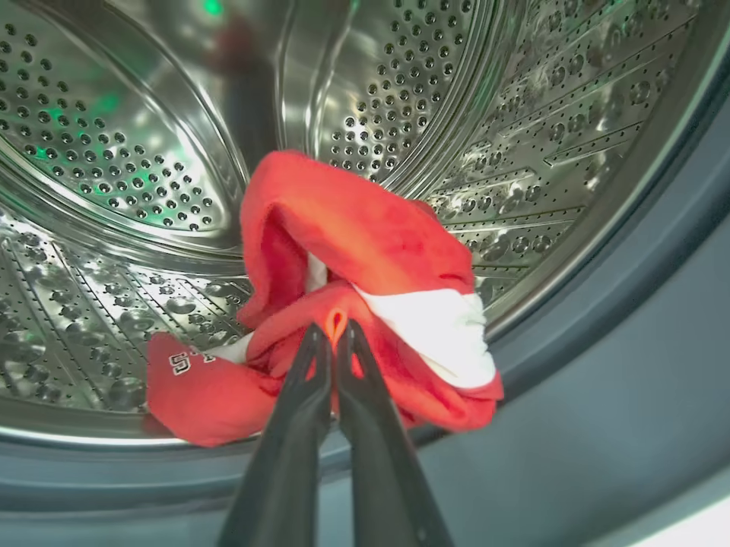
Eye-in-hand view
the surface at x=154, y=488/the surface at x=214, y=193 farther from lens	the surface at x=214, y=193
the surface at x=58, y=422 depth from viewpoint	152 mm
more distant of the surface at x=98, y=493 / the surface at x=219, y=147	the surface at x=219, y=147
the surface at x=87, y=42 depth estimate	270 mm
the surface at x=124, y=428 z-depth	162 mm
